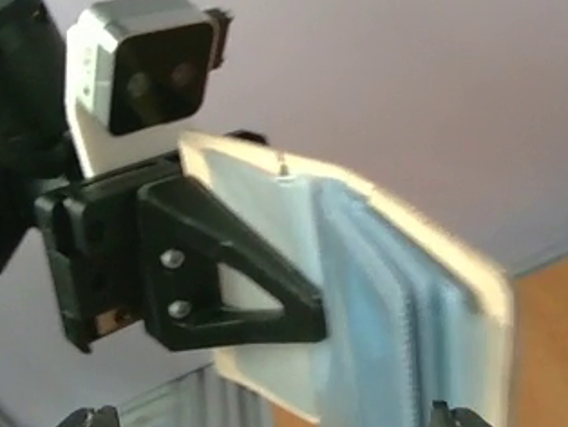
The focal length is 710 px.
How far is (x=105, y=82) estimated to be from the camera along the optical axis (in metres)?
0.23

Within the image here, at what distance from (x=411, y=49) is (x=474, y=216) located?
0.22 m

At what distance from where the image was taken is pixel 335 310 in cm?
21.6

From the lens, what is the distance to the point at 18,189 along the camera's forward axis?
0.34 m

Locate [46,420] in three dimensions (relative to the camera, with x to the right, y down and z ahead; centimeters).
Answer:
(-30.0, 26.1, 89.5)

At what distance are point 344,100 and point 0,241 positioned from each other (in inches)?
17.26

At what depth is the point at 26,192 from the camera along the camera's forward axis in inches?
13.17

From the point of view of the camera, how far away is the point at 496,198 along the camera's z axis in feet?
2.61

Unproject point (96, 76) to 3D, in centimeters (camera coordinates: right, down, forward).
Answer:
(-6.3, -4.6, 23.6)

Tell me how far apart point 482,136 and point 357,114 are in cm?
13.9

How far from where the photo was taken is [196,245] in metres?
0.24

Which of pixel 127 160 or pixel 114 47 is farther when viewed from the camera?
pixel 127 160

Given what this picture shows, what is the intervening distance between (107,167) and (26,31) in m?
0.08

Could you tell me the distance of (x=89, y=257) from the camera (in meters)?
0.26

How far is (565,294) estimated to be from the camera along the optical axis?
73.4 cm

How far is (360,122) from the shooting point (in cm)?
73.0

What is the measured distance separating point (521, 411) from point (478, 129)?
286mm

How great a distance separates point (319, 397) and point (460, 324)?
8.7 centimetres

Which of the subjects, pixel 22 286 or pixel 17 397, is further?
pixel 17 397

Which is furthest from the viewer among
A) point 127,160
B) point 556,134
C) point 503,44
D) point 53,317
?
point 53,317

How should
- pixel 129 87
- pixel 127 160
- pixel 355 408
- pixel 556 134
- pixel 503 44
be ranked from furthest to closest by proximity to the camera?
pixel 556 134, pixel 503 44, pixel 127 160, pixel 129 87, pixel 355 408

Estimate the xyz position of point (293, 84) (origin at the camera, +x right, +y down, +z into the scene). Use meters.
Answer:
(0.010, -0.128, 0.700)
